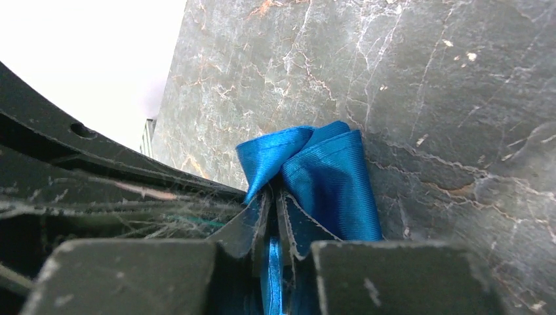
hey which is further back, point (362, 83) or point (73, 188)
point (362, 83)
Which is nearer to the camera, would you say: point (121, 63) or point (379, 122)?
point (379, 122)
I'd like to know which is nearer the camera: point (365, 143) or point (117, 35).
point (365, 143)
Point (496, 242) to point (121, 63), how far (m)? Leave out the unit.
0.602
